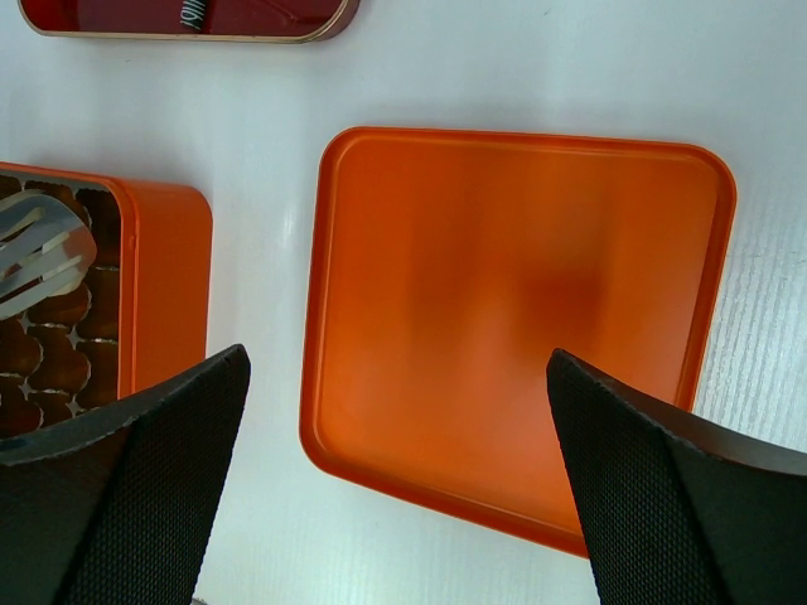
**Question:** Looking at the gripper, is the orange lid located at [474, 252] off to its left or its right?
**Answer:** Right.

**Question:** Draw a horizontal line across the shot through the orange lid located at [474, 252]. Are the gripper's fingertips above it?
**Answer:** No.

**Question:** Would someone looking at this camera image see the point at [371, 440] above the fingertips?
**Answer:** No.

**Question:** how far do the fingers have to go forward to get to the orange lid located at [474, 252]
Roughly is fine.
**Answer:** 9cm along the approach axis.

